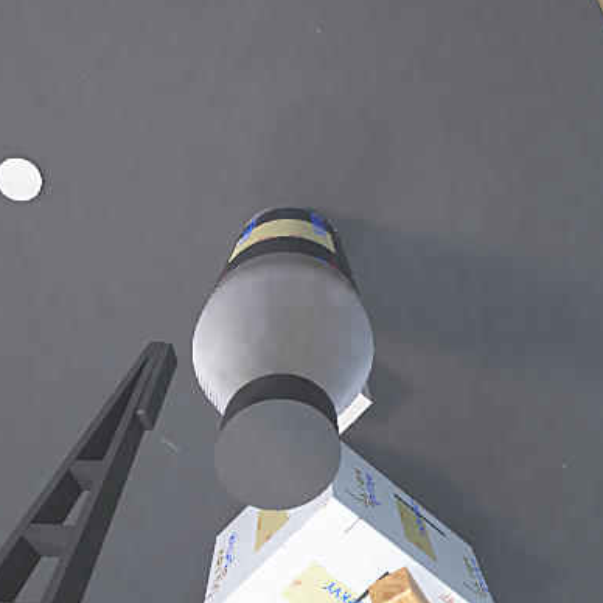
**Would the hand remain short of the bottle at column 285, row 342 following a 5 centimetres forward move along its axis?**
Nope

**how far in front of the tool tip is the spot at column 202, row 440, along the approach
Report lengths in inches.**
4.4 inches

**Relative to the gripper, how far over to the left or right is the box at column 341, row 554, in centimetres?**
Left 2.3 centimetres

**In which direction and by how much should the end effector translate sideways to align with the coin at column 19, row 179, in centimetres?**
Left 19.9 centimetres

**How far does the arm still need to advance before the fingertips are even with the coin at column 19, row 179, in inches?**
6.6 inches

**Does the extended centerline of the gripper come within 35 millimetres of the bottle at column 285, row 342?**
Nope

